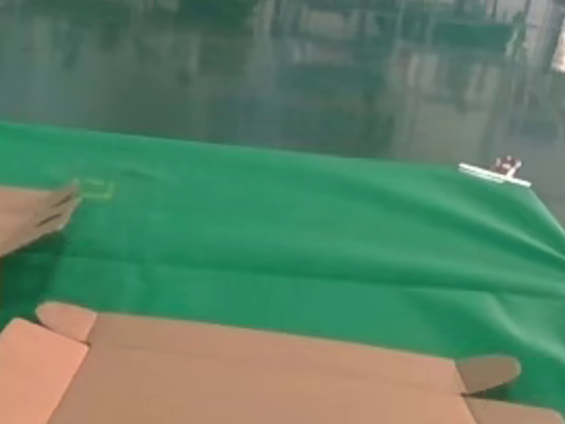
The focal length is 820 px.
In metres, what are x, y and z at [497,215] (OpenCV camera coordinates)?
(0.195, 0.001, 0.779)

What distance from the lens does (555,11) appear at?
5.214 meters

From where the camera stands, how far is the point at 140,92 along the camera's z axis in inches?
125.48

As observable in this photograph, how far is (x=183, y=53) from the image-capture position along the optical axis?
11.919 feet

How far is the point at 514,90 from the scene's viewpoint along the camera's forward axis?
12.400 feet

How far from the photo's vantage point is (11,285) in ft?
1.837

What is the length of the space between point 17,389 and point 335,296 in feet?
0.899

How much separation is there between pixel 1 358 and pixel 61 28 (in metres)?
3.593

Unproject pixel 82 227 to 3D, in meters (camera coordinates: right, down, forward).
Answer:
(-0.163, 0.013, 0.653)

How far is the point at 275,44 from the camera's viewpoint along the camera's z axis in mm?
3938

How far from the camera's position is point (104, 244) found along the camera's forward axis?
0.634 metres

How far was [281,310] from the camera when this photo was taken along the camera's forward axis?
58.7cm

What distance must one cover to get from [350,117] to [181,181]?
2543mm

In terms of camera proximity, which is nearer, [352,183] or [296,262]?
[296,262]

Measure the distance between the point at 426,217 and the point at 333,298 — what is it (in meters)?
0.182

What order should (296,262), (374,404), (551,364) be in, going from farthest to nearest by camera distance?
(296,262)
(551,364)
(374,404)

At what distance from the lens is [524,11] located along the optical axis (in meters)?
5.135

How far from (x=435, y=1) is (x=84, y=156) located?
4.623 meters

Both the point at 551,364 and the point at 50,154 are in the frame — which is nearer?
the point at 551,364

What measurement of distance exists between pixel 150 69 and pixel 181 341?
3020 mm

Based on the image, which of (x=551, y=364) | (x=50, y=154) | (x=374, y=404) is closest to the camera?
(x=374, y=404)

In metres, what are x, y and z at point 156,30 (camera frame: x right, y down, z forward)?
(-0.621, -0.897, 3.922)

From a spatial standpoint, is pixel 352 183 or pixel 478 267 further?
pixel 352 183
